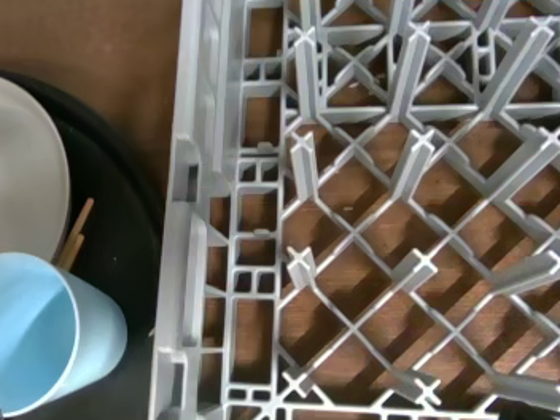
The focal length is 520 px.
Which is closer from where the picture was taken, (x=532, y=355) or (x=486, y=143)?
(x=532, y=355)

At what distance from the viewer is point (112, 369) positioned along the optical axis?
1.003 ft

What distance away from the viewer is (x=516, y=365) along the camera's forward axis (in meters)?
0.288

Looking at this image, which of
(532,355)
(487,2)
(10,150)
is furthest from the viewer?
(10,150)

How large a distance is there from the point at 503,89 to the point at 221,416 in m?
0.236

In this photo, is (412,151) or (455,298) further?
(455,298)

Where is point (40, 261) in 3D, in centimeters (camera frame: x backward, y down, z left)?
(-24.2, 2.5, 11.6)

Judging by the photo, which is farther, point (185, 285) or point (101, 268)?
point (101, 268)

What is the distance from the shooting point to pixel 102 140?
0.338 m

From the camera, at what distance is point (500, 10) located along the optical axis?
31.8cm

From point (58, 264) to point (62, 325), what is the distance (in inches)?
1.64

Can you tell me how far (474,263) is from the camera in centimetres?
29.4

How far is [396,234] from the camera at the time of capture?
12.33 inches

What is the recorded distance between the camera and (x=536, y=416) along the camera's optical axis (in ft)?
0.278

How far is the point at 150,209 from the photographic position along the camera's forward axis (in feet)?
1.079

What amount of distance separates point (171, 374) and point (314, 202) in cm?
14.2

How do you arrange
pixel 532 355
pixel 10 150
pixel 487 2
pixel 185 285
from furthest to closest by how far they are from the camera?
pixel 10 150, pixel 487 2, pixel 532 355, pixel 185 285

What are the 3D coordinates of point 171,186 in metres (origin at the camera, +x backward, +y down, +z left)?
(-0.230, -0.010, 0.049)

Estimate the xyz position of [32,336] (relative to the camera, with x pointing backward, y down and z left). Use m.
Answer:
(-0.281, 0.072, 0.141)

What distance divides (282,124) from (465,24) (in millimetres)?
127

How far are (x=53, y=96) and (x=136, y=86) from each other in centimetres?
5.6

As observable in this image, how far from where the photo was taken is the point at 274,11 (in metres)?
0.357

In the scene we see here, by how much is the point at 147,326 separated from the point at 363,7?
245 millimetres
